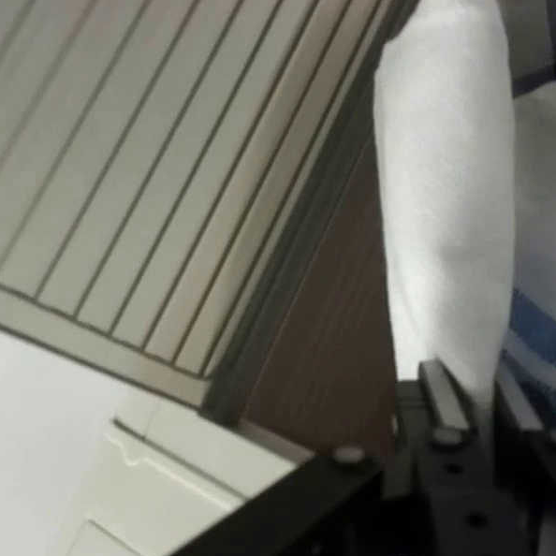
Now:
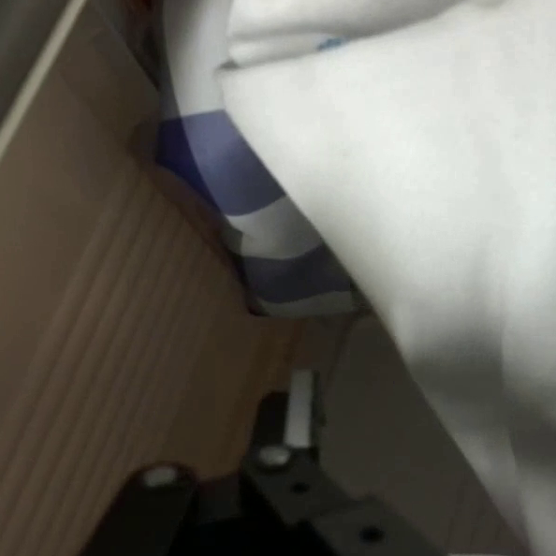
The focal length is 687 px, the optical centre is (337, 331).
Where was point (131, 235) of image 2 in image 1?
hidden
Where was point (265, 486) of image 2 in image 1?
on the gripper
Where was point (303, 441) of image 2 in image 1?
on the gripper
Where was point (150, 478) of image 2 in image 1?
on the gripper
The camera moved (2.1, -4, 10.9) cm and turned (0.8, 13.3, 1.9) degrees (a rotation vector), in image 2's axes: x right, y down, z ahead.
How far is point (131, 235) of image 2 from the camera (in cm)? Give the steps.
Same point in image 1: hidden, so can't triangulate
Depth ≈ 25.3 cm
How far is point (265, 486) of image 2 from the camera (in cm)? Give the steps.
Same point in image 1: it moves with the camera, so can't triangulate
Depth ≈ 11.2 cm
